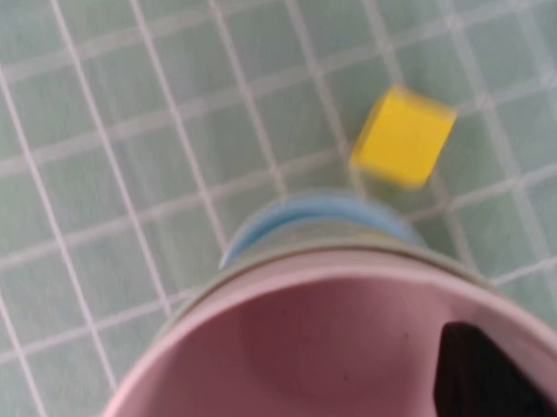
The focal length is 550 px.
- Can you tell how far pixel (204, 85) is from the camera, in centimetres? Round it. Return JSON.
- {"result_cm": 30}
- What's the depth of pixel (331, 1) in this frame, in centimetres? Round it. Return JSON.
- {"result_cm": 31}
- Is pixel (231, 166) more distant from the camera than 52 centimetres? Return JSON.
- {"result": false}
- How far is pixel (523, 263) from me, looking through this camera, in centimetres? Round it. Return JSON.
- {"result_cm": 31}
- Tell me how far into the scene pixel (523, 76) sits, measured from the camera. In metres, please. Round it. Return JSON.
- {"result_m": 0.32}
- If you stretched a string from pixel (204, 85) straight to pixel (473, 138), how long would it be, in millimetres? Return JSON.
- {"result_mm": 153}
